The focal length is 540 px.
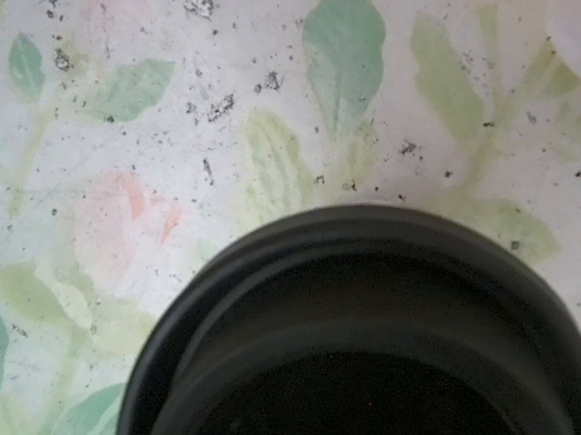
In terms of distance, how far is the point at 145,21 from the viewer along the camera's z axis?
20.2 cm

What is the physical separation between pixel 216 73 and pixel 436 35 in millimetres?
82

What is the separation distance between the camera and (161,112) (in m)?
0.206

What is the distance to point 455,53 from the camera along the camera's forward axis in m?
0.186

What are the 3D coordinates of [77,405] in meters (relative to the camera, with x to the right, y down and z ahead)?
(-0.081, 0.067, 0.230)

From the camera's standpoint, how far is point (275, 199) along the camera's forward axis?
20.5cm

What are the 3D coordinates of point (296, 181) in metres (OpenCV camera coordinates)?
(0.003, -0.013, 0.202)

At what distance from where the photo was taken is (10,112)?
0.706 feet

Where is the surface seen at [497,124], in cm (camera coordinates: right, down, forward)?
(7.7, -3.2, 18.7)

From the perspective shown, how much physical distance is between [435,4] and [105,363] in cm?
18.0

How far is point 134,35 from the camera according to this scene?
0.666ft

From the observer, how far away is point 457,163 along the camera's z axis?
0.192 m

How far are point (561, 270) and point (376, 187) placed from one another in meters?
0.075

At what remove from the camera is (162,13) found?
200mm

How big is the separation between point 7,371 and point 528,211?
0.210 metres

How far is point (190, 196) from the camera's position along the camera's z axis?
21.0 cm

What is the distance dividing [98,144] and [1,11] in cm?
5.9

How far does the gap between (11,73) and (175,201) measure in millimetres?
76
